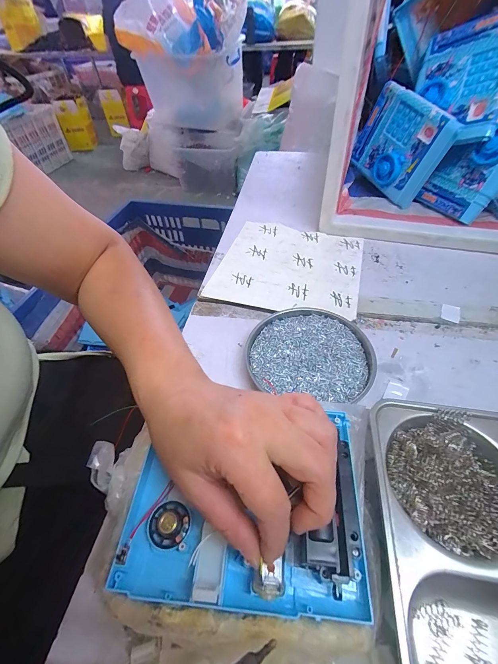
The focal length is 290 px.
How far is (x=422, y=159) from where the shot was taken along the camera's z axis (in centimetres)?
46.6

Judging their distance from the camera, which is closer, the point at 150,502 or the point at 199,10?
the point at 150,502

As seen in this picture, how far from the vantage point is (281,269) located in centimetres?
44.7

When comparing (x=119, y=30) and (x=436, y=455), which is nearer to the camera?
(x=436, y=455)

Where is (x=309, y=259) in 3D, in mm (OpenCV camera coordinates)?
(96, -116, 461)

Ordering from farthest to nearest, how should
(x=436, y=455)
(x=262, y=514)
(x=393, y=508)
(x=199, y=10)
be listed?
(x=199, y=10) > (x=436, y=455) > (x=393, y=508) > (x=262, y=514)

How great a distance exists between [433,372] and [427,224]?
0.922ft

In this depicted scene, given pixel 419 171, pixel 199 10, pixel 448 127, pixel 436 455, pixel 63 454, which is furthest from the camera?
pixel 199 10

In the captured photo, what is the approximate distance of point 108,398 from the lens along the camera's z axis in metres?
0.415

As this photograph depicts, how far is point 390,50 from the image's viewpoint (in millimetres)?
512

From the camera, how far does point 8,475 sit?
0.956 feet

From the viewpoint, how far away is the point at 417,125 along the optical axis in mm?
461

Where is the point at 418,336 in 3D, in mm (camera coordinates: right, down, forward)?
(211, 5, 361)

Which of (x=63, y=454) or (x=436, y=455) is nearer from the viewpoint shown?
(x=436, y=455)

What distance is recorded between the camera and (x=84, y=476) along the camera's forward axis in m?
0.325

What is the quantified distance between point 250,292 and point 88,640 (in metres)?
0.358

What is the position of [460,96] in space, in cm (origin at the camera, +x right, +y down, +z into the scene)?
(32.1, -35.7, 44.1)

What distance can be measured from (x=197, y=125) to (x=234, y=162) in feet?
1.289

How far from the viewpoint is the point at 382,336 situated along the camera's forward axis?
1.191 feet

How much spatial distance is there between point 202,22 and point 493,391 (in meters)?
2.440

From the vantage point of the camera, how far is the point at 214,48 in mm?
1634

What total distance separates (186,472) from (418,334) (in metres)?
0.323

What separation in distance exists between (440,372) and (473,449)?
0.106m
